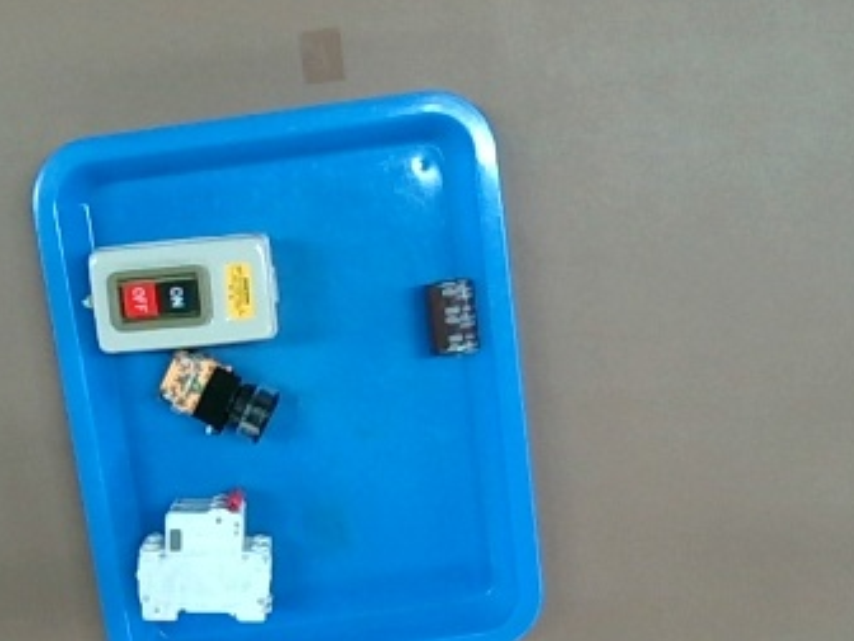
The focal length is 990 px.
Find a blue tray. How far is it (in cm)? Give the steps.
Pixel: (390, 487)
Endpoints: (69, 424), (518, 363)
Apparent size = √((518 - 69)² + (424 - 363)²) = 453 px
Actual size ≈ 26.3 cm
Depth = focal length × actual size / apparent size = 990 × 26.3 / 453 = 57.5 cm
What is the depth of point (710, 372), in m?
0.603
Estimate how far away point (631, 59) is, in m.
0.572
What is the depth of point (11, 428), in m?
0.604
